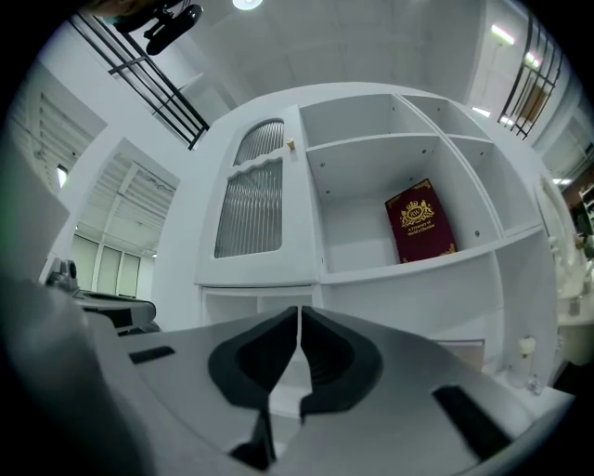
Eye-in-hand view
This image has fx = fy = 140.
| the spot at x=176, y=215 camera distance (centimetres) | 98 |
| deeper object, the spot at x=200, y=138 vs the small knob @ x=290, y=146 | spot at x=200, y=138 |
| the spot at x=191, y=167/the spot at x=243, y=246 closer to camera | spot at x=243, y=246 |
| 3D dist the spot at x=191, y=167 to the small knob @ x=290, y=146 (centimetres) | 161 |
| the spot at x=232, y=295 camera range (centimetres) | 26 |
